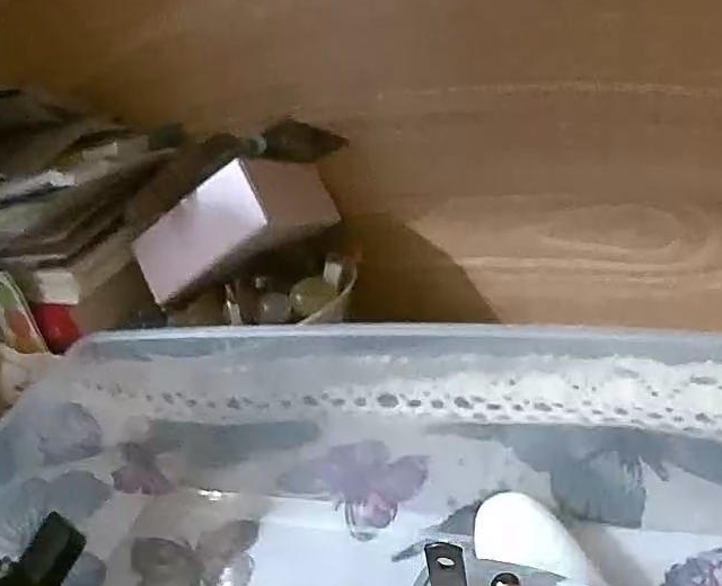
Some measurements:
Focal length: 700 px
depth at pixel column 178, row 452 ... 27.9 cm
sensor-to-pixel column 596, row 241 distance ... 31.4 cm
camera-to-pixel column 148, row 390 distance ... 26.1 cm
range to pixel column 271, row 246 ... 30.8 cm
